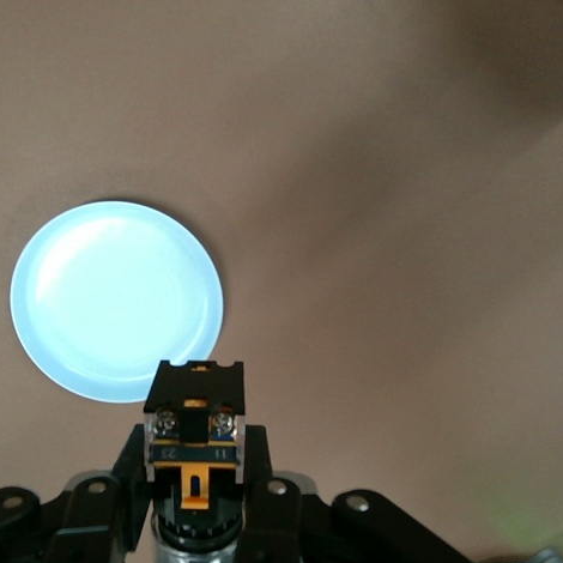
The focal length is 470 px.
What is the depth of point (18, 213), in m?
0.398
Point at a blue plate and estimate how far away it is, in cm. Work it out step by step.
Position in the image: (115, 301)
Edge pixels: (29, 355), (199, 243)
Size in pixels = √((199 − 29)² + (355 − 243)²) = 204 px
Actual size ≈ 18.3 cm
Distance from the camera = focal length × actual size ÷ size in pixels = 470 × 18.3 ÷ 204 = 42.2 cm
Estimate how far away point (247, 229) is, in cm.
41.6
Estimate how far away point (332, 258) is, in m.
0.429
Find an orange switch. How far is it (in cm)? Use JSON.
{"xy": [195, 446], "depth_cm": 12.2}
